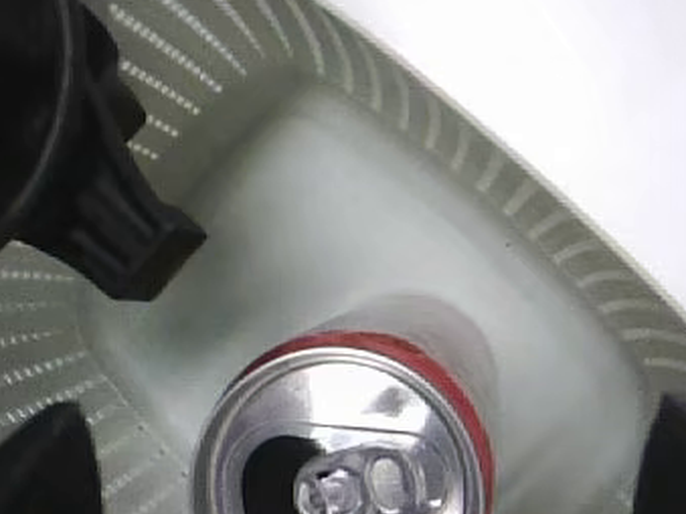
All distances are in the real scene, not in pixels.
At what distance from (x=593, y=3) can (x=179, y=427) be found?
194mm

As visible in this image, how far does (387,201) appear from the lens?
12.74 inches

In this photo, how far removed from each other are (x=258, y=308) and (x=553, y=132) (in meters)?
0.112

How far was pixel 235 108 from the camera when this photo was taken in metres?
0.324

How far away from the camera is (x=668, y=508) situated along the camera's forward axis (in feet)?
0.354

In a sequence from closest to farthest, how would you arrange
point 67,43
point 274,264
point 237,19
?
1. point 67,43
2. point 237,19
3. point 274,264

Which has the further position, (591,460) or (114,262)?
(591,460)

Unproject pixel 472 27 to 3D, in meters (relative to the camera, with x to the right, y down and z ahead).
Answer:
(0.042, -0.074, 0.322)

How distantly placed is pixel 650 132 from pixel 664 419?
22.1cm

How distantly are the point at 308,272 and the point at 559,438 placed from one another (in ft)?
0.320

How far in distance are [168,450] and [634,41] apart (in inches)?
7.96

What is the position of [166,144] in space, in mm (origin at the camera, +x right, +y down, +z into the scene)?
(-55, -35, 316)

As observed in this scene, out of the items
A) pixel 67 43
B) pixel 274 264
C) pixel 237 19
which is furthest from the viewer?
pixel 274 264

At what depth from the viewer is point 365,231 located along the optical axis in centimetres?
32.5

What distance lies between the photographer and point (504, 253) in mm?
317

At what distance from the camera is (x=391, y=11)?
32.5 centimetres

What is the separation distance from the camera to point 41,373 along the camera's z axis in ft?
1.021

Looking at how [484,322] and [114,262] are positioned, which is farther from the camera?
[484,322]

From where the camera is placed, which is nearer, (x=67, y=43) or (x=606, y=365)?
(x=67, y=43)

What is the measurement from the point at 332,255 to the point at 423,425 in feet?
0.459

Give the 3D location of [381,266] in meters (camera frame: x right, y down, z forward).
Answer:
(0.013, 0.003, 0.324)

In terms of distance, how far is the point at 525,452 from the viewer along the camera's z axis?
1.044 ft

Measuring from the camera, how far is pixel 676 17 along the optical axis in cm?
31.3
